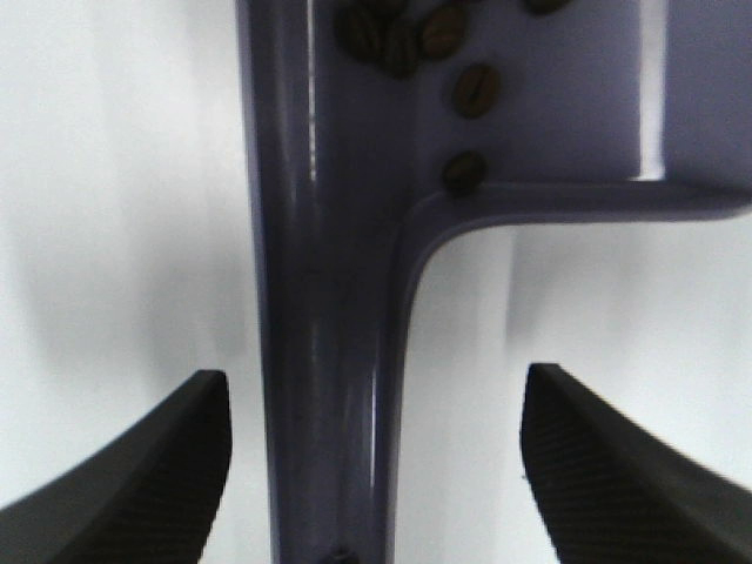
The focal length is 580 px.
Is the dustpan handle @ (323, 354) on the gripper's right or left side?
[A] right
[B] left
[B] left
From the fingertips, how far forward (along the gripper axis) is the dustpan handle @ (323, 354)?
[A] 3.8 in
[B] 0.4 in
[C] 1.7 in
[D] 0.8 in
[D] 0.8 in
